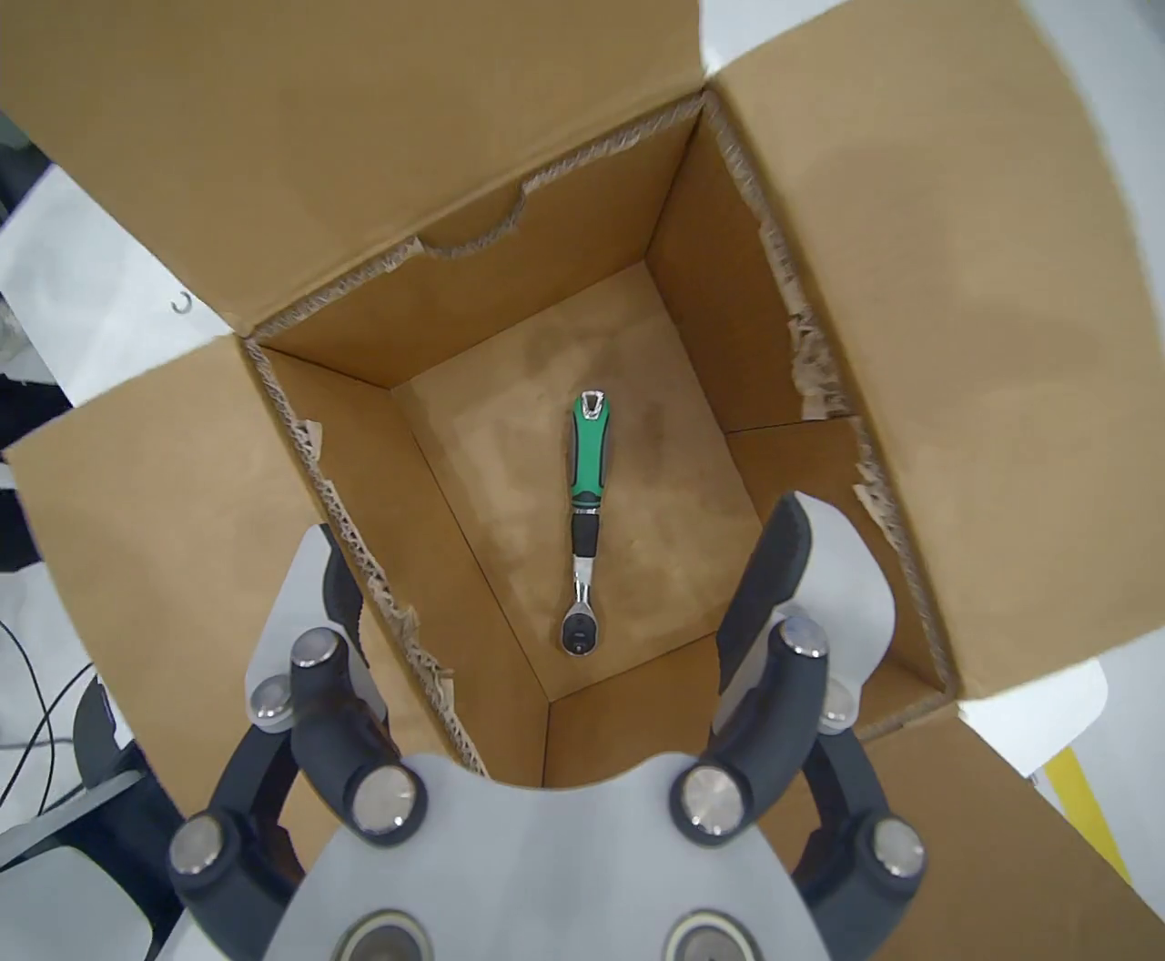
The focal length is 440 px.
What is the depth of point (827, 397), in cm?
20.2
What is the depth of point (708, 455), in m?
0.350
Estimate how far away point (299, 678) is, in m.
0.079
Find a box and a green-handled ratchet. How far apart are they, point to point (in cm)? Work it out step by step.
Box: at (527, 267), depth ≈ 25.7 cm
Green-handled ratchet: at (584, 511), depth ≈ 33.2 cm
Gap across the image ≈ 15.4 cm
Depth gap = 33.2 − 25.7 = 7.5 cm
Distance = √(gap across the image² + depth gap²) = √(15.4² + 7.5²) = 17.1 cm
